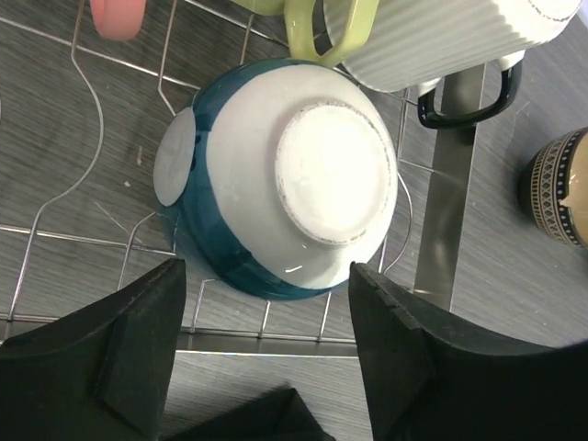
fingertip-to-bowl near (574, 179) lateral offset: right: 257 mm
lateral correction for the ribbed white mug near (436, 37): right
the bowl near (574, 179) range from camera: 330 mm
the ribbed white mug near (436, 37) distance to camera: 179 mm
